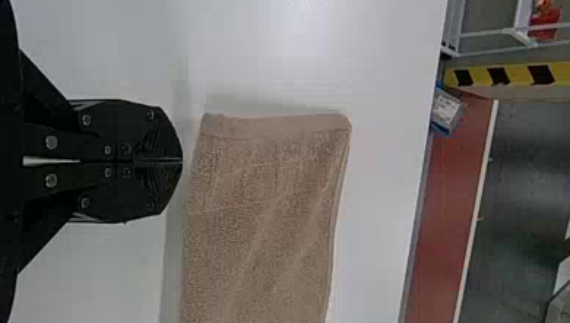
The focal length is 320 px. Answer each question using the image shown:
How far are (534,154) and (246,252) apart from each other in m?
4.10

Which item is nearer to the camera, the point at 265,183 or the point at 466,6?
the point at 265,183

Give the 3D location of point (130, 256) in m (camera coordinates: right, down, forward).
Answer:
(-0.112, 0.069, 0.229)

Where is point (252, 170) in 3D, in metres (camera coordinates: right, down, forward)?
(-0.027, 0.007, 0.257)

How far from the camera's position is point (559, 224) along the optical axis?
451.0 cm

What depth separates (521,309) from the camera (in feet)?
13.15

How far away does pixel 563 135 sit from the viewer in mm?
3905

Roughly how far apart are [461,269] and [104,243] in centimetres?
304.0

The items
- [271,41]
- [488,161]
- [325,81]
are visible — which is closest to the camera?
[271,41]

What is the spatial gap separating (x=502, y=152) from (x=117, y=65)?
3280mm

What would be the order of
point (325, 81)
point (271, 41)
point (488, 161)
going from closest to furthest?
point (271, 41)
point (325, 81)
point (488, 161)

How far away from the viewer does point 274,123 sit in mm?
264

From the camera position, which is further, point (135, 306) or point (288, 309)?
point (288, 309)

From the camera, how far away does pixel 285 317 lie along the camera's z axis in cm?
31.2

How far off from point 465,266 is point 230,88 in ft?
10.03

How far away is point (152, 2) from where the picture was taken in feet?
0.69

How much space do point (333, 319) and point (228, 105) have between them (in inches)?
11.01

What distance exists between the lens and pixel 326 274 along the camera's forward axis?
1.085 feet

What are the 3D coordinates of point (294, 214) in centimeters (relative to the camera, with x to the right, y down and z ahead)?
(0.9, 4.9, 29.3)

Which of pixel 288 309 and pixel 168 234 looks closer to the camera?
pixel 168 234

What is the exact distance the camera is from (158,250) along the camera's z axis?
0.24 meters

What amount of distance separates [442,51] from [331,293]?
6.295 feet

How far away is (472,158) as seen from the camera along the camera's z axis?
95.39 inches
